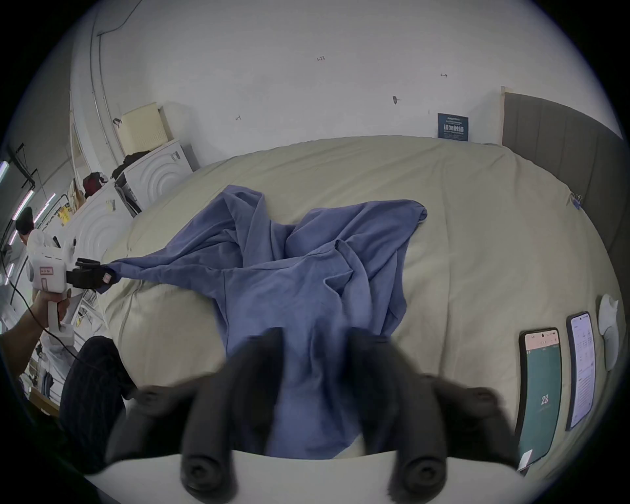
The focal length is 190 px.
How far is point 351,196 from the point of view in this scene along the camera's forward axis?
0.343 metres

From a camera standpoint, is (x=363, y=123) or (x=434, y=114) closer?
(x=434, y=114)

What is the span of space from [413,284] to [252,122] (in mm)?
1399

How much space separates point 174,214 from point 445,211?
32.95 inches

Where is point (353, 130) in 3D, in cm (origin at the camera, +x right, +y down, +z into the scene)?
(21.1, -67.8, 87.7)

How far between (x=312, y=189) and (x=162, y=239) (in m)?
0.468

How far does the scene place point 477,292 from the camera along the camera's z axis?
0.157m

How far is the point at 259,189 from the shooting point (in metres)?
0.483

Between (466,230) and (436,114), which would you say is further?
(436,114)

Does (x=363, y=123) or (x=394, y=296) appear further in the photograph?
(x=363, y=123)

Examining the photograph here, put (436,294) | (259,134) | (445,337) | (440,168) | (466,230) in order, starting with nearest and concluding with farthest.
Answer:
(445,337) → (436,294) → (466,230) → (440,168) → (259,134)

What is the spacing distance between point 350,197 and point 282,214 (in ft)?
0.443

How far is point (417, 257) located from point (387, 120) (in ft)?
3.012

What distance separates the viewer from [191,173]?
119.9 centimetres

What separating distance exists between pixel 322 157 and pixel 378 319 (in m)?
0.583

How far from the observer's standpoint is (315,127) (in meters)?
0.947

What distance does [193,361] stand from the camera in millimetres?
172

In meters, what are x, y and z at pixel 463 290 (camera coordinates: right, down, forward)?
(0.168, 0.044, 0.165)

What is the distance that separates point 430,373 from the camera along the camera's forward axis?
123 millimetres

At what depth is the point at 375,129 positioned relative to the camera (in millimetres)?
827

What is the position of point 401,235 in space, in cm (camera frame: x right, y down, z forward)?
(11.6, -2.2, 23.3)

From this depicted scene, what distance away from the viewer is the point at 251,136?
113.7cm

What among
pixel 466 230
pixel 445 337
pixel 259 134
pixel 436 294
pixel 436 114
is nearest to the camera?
pixel 445 337
